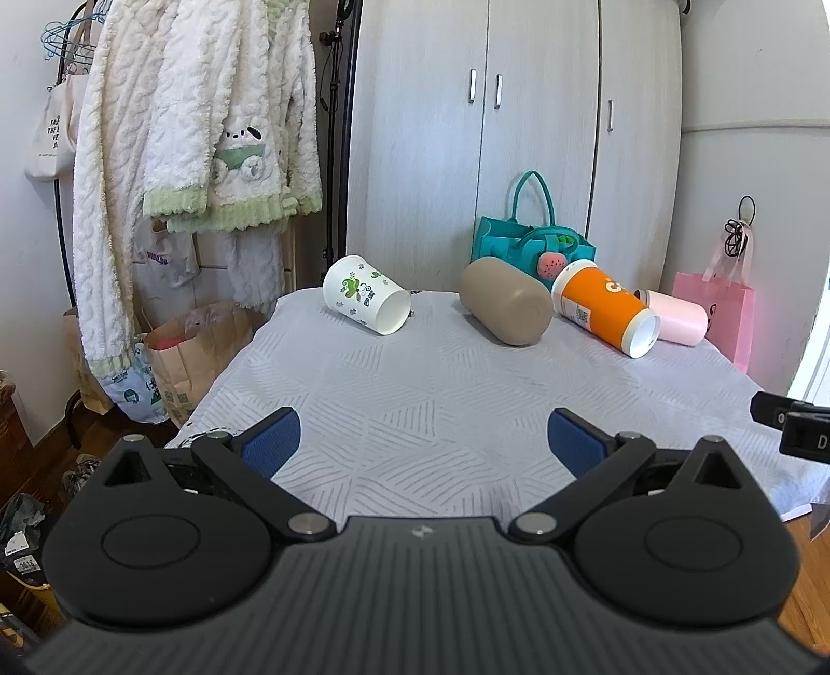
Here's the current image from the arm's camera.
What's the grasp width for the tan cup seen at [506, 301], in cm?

The tan cup seen at [506, 301]: about 7.0 cm.

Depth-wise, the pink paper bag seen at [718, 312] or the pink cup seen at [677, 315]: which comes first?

The pink cup is closer to the camera.

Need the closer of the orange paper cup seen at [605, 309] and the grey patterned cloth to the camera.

Going with the grey patterned cloth.

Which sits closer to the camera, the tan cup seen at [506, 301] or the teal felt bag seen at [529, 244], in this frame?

The tan cup is nearer the lens.

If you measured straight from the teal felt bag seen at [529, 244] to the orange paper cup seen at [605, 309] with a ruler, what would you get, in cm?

46.6 cm

